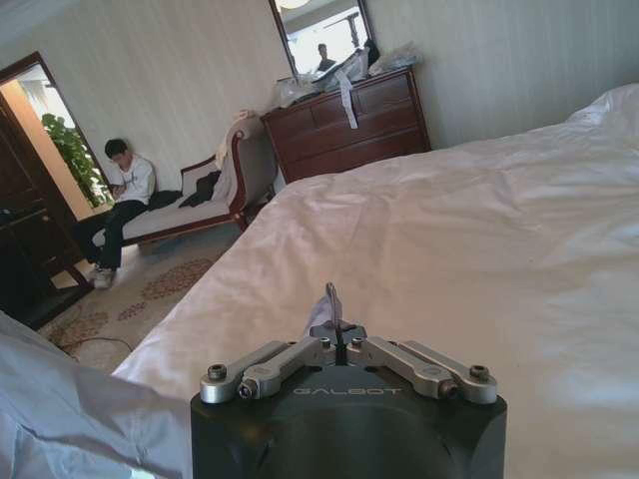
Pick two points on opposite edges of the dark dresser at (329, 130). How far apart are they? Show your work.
Physical size ≈ 114.8 cm
Opposite edges: (273, 145), (421, 108)
Size in pixels = sqrt((421 - 273)^2 + (145 - 108)^2) = 153 px
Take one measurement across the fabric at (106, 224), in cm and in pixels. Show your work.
Physical size ≈ 63.0 cm
Opposite edges: (89, 262), (117, 203)
Size in pixels = sqrt((117 - 89)^2 + (262 - 203)^2) = 65 px
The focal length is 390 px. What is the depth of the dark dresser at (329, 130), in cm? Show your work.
Distance from the camera = focal length * physical size / size in pixels = 390 * 114.8 / 153 = 292.6 cm
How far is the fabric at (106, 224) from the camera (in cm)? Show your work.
Distance from the camera = focal length * physical size / size in pixels = 390 * 63.0 / 65 = 378.0 cm
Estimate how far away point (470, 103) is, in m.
3.081
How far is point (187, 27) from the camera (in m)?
3.353
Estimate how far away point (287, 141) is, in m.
3.061
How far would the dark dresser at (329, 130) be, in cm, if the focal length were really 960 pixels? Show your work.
Distance from the camera = focal length * physical size / size in pixels = 960 * 114.8 / 153 = 720.3 cm
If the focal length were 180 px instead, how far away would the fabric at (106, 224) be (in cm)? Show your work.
Distance from the camera = focal length * physical size / size in pixels = 180 * 63.0 / 65 = 174.5 cm
